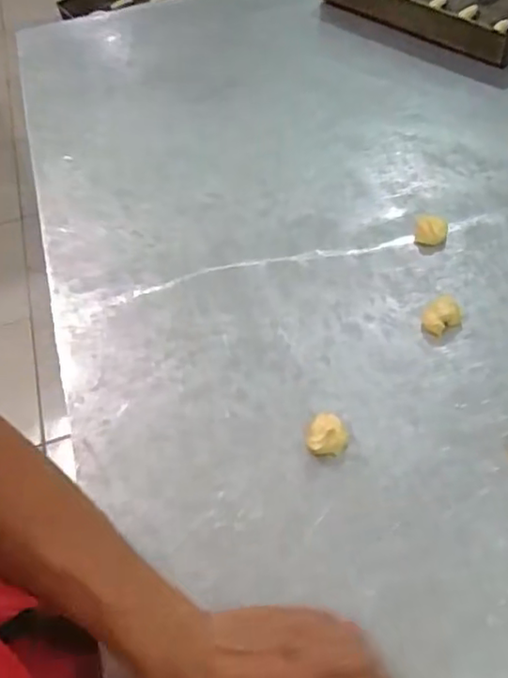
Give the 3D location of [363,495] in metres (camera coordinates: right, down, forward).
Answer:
(0.099, 0.138, 0.555)

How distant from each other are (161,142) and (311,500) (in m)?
0.538

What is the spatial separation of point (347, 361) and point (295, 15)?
678 millimetres

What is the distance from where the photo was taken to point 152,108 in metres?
0.887

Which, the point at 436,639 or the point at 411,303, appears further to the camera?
the point at 411,303

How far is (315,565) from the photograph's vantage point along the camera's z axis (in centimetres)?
53.3

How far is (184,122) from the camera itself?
2.833 ft

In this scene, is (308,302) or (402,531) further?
(308,302)

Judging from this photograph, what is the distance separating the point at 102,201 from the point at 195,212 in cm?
12.4

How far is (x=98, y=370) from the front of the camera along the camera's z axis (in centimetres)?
65.6

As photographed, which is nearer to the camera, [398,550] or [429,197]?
[398,550]

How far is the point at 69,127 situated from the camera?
2.877ft

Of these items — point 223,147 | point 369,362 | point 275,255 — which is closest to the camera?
point 369,362

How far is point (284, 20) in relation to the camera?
98.4 centimetres

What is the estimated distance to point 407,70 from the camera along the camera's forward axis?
2.862 feet

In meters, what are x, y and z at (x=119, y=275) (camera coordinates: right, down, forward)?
(-0.155, -0.075, 0.722)

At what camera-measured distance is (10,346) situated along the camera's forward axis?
65.82 inches

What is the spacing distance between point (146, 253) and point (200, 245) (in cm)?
6.3

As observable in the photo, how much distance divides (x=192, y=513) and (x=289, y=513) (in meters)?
0.085

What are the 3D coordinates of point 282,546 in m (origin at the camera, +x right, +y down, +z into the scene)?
(0.026, 0.176, 0.544)

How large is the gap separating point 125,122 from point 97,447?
496 mm

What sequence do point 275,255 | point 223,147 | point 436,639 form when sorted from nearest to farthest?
point 436,639, point 275,255, point 223,147

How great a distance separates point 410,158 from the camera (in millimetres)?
766
